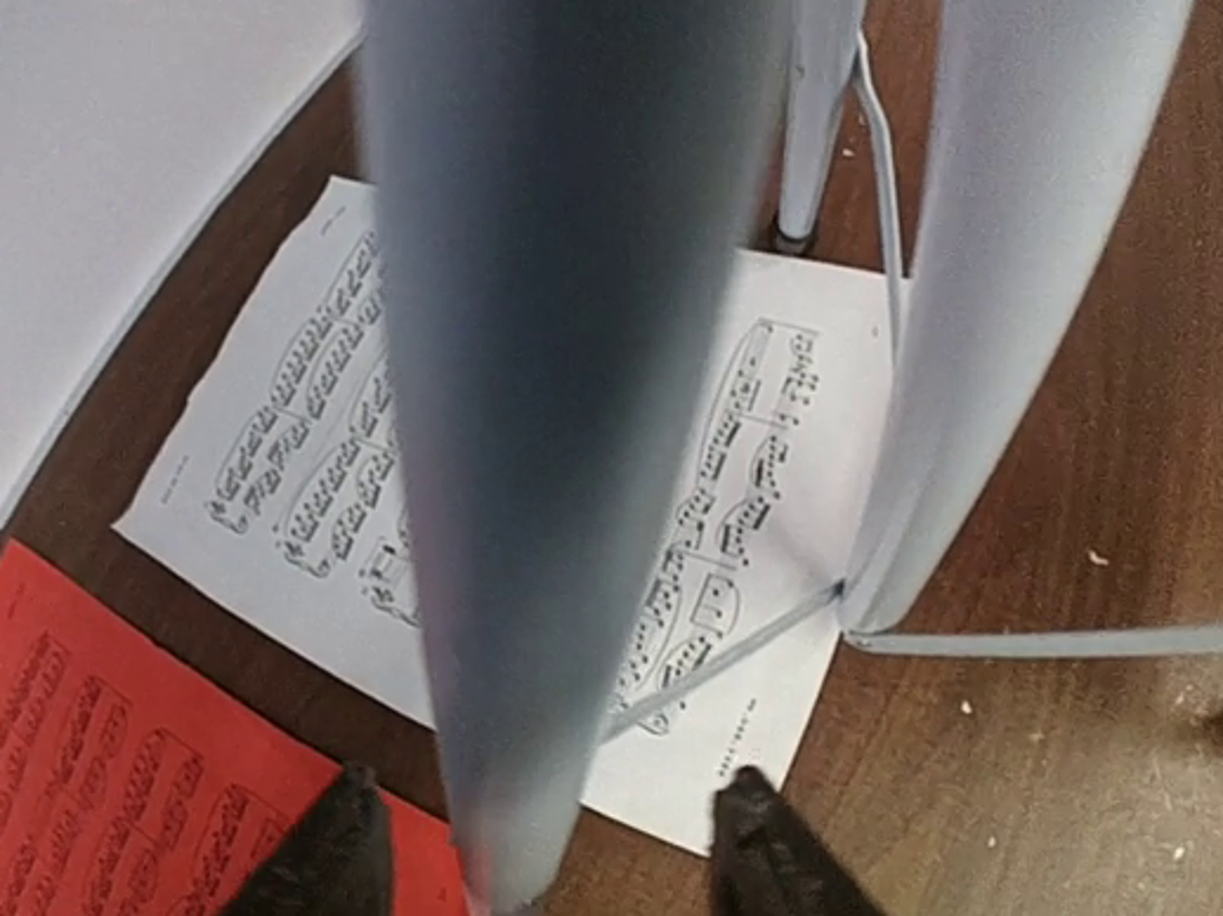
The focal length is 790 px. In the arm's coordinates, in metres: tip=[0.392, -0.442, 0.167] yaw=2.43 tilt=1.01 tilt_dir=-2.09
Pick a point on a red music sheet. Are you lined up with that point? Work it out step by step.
Red music sheet: at (74, 773)
Going straight down, the gripper lands at: (687, 821)
Offset right in the image ≈ -0.254 m
Offset up in the image ≈ 0.000 m
Image right, in the arm's axes = (cos(yaw), sin(yaw)) = (cos(2.43), sin(2.43)) = (-0.757, 0.653)
Image up, in the arm's axes = (-sin(yaw), cos(yaw)) = (-0.653, -0.757)
Move = offset right × image right + offset up × image up = -0.254 × (-0.757, 0.653) + 0.000 × (-0.653, -0.757) = (0.192, -0.166) m
Goal = tip + move = (0.392, -0.442) + (0.192, -0.166) = (0.584, -0.608) m
Length of the move = √(0.192² + (-0.166)²) = 0.254 m
Lined up (within 0.02 m)? 0.254 ≥ 0.02, so no
